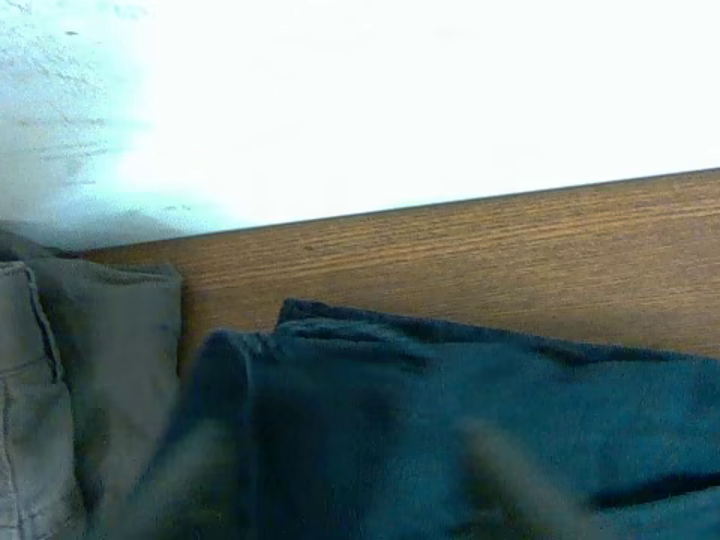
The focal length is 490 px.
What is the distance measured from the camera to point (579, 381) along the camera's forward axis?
8.54 inches

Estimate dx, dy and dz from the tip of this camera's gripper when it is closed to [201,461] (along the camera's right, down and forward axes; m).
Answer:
(-0.026, 0.001, -0.008)

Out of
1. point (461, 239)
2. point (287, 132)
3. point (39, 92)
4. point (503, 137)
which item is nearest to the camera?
point (39, 92)

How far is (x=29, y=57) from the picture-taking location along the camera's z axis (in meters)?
0.15

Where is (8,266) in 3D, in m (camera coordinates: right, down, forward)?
(-0.142, -0.002, 0.192)

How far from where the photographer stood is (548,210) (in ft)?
0.81

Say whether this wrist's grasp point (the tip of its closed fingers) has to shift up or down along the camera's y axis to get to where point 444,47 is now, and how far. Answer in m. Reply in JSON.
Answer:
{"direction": "up", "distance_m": 0.110}

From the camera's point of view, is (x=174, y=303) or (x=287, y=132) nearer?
(x=287, y=132)

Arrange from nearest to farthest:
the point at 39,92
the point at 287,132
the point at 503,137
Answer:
the point at 39,92, the point at 287,132, the point at 503,137

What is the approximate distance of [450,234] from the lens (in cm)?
24.7

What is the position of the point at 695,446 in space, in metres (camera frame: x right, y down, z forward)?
(0.138, 0.073, 0.202)

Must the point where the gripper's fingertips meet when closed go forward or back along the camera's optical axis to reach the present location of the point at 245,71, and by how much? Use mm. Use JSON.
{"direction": "forward", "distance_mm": 70}

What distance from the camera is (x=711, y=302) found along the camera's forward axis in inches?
8.85

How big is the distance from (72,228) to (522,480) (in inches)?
9.57

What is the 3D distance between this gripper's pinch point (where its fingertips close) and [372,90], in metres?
0.13

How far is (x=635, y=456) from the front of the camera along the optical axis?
8.12 inches

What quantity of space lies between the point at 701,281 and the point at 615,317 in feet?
0.15

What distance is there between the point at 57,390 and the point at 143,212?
9.0cm

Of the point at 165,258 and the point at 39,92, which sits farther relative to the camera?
the point at 165,258

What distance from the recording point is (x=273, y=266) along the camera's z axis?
24.7cm

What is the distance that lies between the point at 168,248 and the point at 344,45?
0.15 meters

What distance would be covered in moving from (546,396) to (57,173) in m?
0.23

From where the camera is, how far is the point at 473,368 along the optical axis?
22.2cm

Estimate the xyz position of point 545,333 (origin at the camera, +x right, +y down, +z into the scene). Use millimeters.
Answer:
(85, 29, 224)

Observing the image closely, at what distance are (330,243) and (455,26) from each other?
0.12 meters

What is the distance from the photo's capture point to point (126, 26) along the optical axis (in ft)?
0.47
